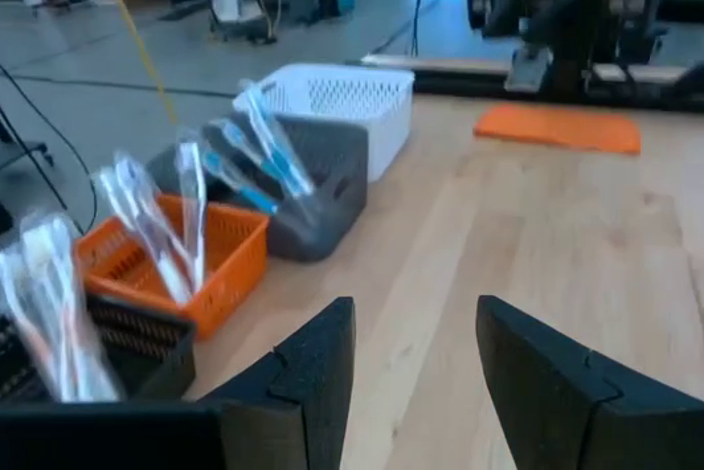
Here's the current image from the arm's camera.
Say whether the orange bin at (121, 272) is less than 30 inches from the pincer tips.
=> Yep
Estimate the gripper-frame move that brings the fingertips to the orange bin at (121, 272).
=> 9.8 inches to the left; 4.5 inches down; 10.6 inches forward
